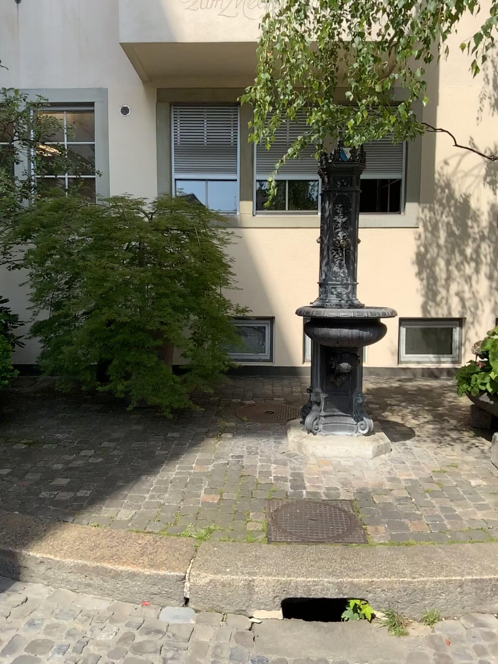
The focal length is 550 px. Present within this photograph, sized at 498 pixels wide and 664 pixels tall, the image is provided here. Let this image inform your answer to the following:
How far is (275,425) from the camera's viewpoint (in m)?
4.53

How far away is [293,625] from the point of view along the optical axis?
7.62 feet

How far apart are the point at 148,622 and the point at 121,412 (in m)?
2.71

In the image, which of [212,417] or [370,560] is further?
[212,417]

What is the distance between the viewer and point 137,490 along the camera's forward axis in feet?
10.6

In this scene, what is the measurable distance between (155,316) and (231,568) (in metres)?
2.30

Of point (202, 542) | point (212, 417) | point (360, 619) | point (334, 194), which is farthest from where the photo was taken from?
point (212, 417)

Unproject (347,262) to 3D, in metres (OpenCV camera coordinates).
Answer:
(0.69, -0.49, 3.94)

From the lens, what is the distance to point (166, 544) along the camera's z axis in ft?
8.65

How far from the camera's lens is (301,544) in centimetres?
263

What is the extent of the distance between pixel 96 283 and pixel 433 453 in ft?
9.02

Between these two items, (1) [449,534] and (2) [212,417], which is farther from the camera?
(2) [212,417]

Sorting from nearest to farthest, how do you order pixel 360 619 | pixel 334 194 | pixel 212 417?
pixel 360 619 → pixel 334 194 → pixel 212 417

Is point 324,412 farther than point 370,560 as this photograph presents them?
Yes

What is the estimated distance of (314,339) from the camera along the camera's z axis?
11.8 feet

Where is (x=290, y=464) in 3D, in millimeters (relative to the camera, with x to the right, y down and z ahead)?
(267, 885, 3645)

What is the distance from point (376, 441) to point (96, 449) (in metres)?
1.99

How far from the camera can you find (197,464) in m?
3.64

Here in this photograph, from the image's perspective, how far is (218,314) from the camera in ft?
15.3

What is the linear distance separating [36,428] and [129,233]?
1701 mm

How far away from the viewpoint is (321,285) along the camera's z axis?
155 inches

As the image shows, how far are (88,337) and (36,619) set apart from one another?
238 cm

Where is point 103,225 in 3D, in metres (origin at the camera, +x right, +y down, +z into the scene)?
(-1.15, -0.82, 4.36)
